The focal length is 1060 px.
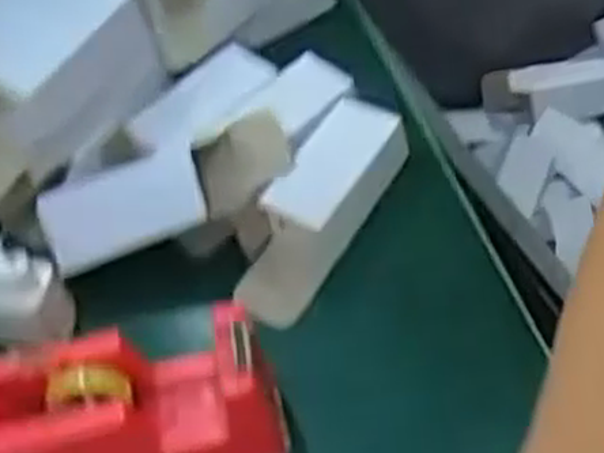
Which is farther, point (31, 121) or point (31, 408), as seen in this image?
point (31, 121)

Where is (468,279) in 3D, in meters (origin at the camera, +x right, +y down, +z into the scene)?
(0.094, 0.030, 0.591)

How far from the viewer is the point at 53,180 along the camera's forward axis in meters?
0.63

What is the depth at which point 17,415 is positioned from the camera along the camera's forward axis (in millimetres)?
496

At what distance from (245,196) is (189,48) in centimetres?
15.8

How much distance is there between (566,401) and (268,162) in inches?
12.77

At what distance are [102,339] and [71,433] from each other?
0.04m

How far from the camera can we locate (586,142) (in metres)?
0.98

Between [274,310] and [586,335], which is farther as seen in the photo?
[274,310]

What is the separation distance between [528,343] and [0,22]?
35.9cm

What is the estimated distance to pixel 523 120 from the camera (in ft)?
3.40

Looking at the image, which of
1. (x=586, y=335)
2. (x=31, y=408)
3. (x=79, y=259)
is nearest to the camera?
(x=586, y=335)

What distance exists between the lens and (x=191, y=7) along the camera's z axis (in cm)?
69.3

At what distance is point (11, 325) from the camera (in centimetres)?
58.0

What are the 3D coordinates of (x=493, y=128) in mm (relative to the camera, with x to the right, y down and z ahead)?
(190, -97, 1034)

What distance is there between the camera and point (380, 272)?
589mm

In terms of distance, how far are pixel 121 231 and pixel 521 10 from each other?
583 mm

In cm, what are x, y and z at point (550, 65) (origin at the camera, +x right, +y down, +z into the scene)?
(24.4, -15.8, 101.5)

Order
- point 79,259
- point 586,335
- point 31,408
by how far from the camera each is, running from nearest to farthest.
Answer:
point 586,335 → point 31,408 → point 79,259

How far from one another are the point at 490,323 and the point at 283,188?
5.42 inches

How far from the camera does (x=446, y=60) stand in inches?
41.68

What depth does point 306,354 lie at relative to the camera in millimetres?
562
